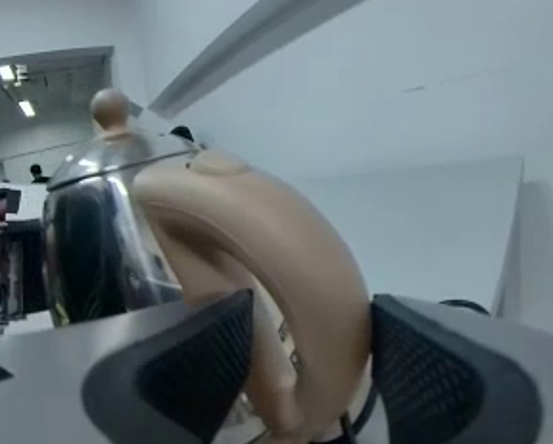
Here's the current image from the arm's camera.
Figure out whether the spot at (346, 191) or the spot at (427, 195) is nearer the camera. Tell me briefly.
Should be the spot at (427, 195).
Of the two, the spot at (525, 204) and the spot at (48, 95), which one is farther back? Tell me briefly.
The spot at (48, 95), by depth.
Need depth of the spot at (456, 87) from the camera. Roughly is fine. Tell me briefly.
About 64 centimetres.
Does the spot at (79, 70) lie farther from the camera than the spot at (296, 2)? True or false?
true
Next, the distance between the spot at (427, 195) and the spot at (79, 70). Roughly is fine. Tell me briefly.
Somewhere around 496 centimetres.
